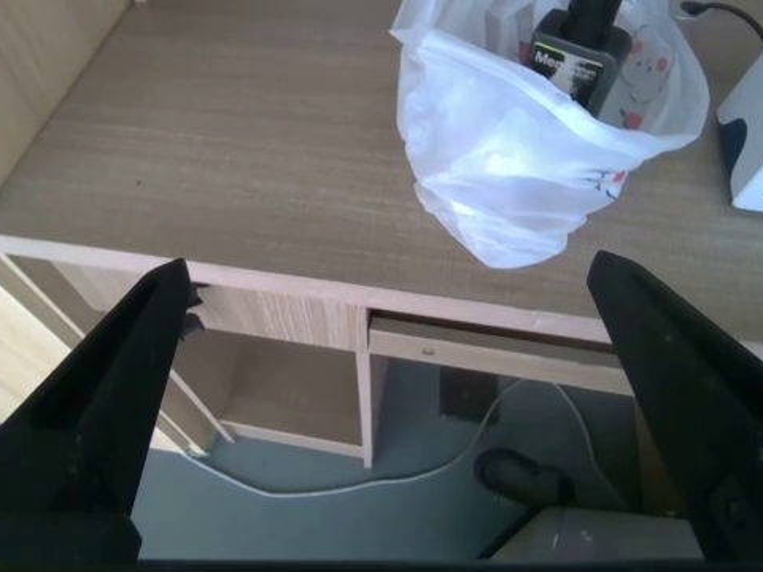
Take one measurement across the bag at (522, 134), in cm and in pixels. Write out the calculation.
Actual span ≈ 20.8 cm
Endpoints: (401, 134), (698, 134)
Span in the image = 698 - 401 = 297 px
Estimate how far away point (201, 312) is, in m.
0.48
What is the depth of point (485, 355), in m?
0.48
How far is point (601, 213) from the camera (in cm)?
40.2
